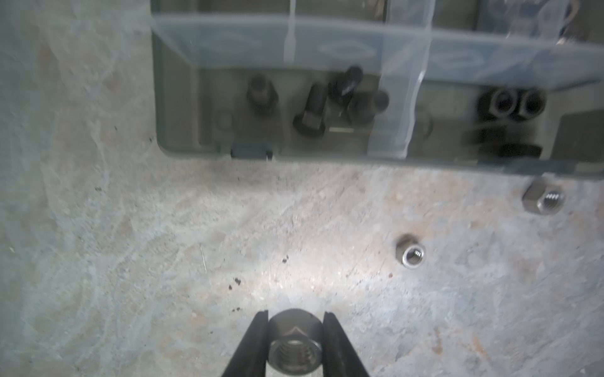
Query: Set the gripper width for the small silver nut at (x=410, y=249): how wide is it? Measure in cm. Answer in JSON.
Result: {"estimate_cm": 2.8}
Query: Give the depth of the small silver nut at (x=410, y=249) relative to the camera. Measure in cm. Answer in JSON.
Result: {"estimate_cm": 18.9}
